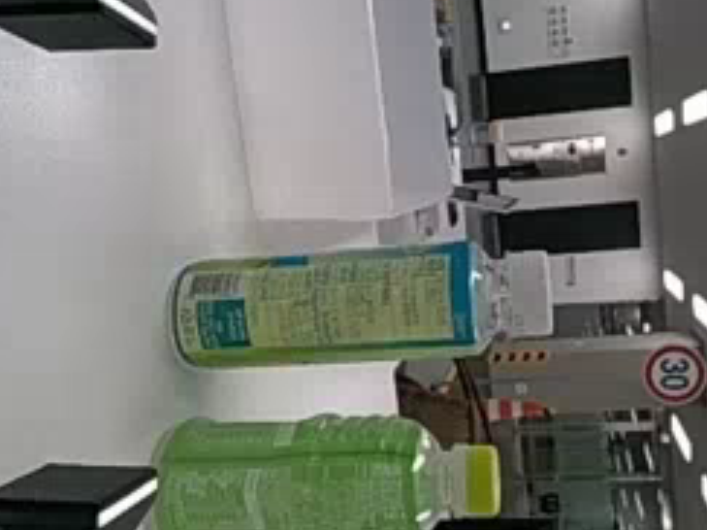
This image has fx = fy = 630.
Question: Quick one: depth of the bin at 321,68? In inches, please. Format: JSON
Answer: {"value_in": 17.9}

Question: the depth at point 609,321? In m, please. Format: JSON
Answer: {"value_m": 10.656}

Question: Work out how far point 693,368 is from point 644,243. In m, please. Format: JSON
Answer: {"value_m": 6.533}

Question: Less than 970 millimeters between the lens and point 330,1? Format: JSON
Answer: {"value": true}

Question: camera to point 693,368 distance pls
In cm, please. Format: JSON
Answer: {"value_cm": 434.5}

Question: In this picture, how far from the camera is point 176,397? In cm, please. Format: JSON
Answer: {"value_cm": 36.2}

